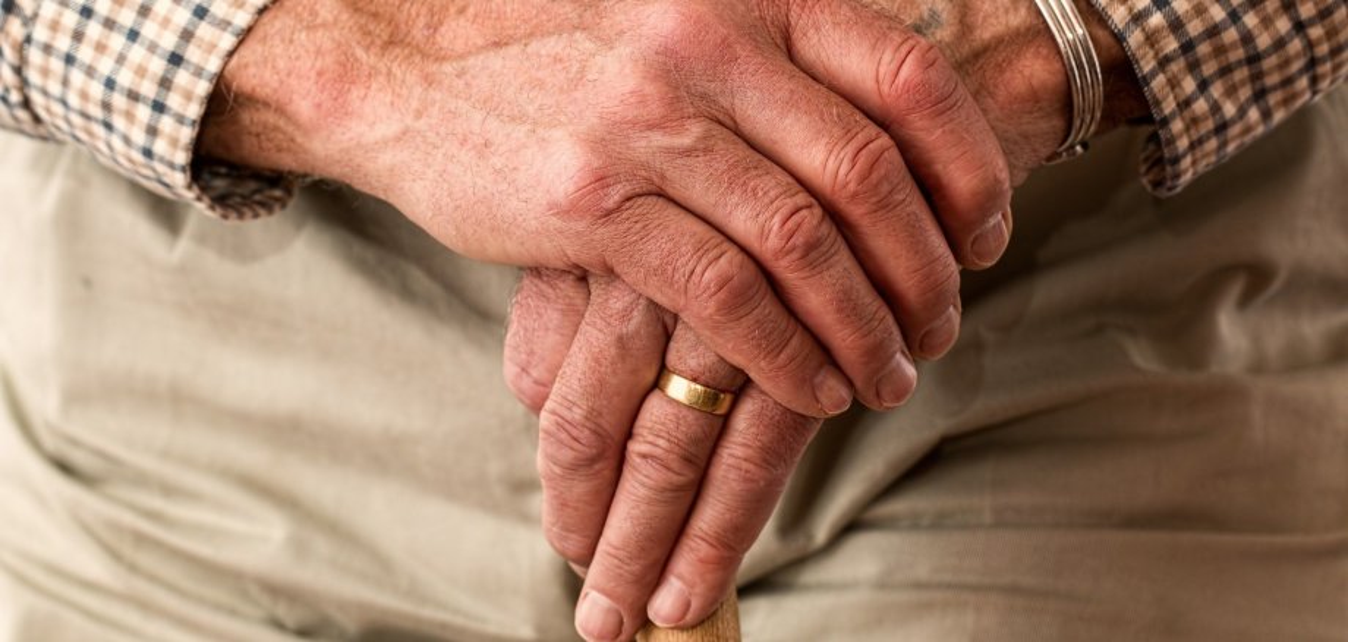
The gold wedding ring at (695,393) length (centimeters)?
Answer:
2.1
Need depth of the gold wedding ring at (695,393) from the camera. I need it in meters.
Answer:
0.574
